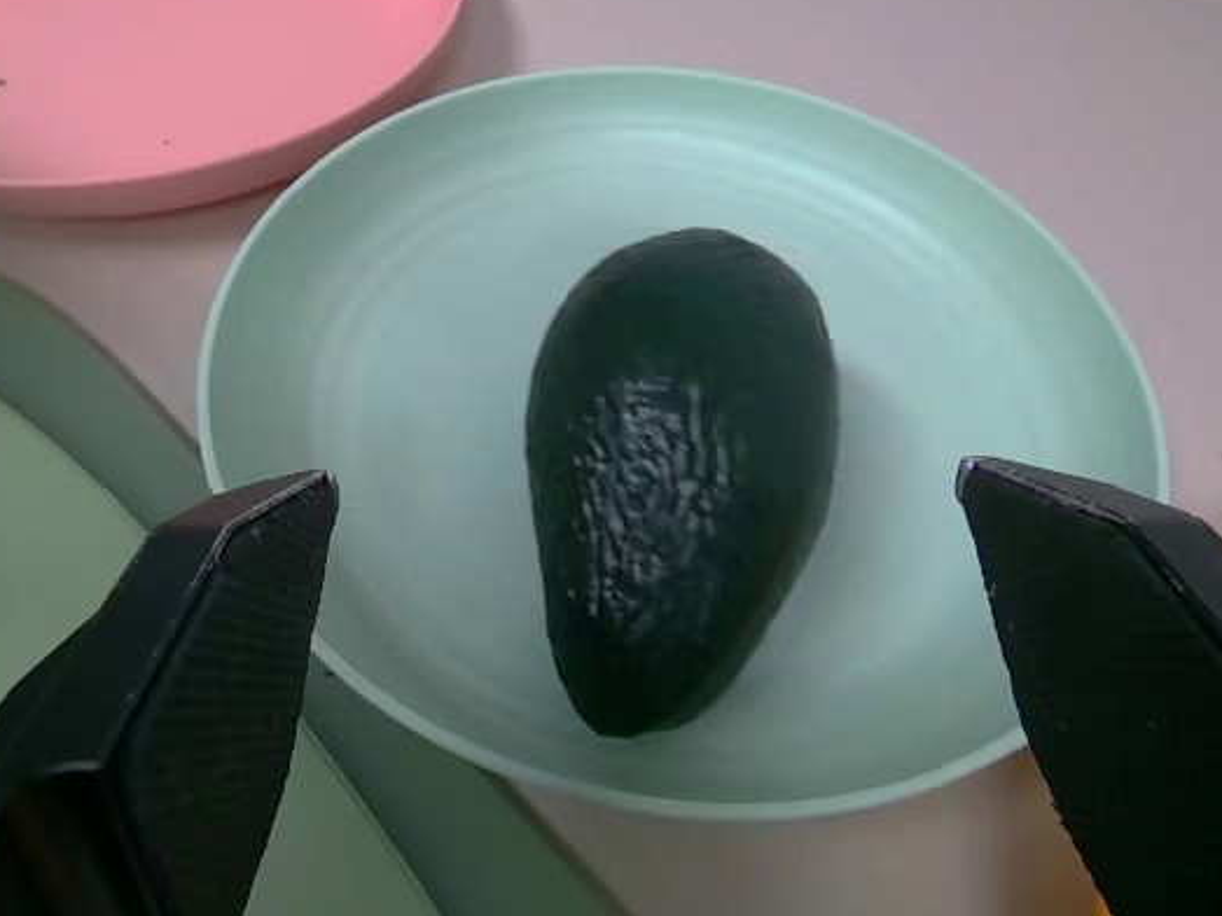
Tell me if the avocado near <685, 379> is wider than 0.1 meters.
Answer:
no
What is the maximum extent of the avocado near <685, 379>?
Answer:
0.088 meters
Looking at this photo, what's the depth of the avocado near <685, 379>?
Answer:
0.152 meters
